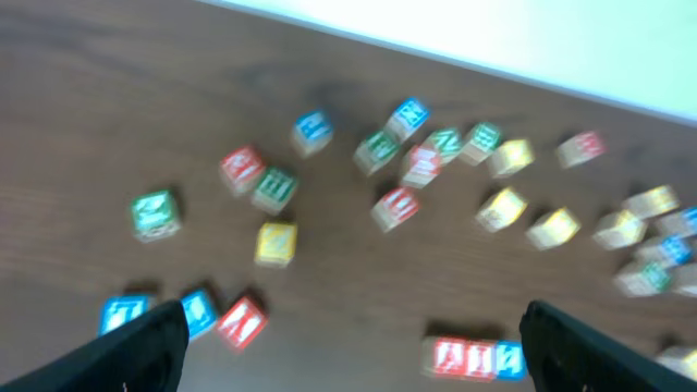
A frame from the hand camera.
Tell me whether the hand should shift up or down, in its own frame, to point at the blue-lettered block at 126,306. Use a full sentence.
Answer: In the gripper's own frame, pointing straight at the blue-lettered block at 126,306 requires the gripper to move down.
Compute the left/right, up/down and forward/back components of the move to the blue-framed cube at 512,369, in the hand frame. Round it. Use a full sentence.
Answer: For the jaws to reach the blue-framed cube at 512,369, they need to travel 0.15 m to the right, 0.22 m down and 0.15 m forward.
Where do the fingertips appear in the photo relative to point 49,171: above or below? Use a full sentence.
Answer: In the photo, the fingertips are below point 49,171.
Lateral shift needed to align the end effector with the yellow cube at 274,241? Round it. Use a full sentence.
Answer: The left-right offset of the yellow cube at 274,241 with respect to the end effector is 0.07 m to the left.
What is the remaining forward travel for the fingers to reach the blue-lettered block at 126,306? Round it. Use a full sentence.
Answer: In the pointing direction, the distance still to close between the jaws and the blue-lettered block at 126,306 is 0.14 m.
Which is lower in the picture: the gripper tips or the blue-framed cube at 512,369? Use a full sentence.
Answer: In the picture, the blue-framed cube at 512,369 appears lower than the gripper tips.
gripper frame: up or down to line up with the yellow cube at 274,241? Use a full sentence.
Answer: In the tool frame, pointing straight at the yellow cube at 274,241 requires the gripper to move down.
